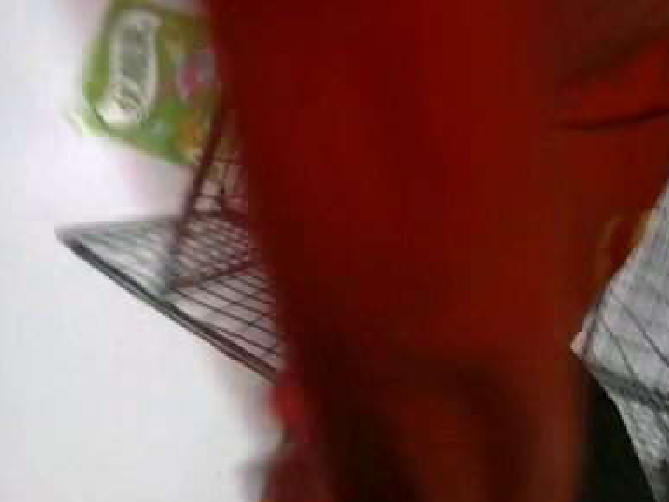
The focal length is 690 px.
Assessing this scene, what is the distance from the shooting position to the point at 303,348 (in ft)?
0.27

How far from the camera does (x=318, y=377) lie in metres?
0.08

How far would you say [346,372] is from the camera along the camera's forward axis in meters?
0.08

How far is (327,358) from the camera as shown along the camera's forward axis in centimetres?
8.1
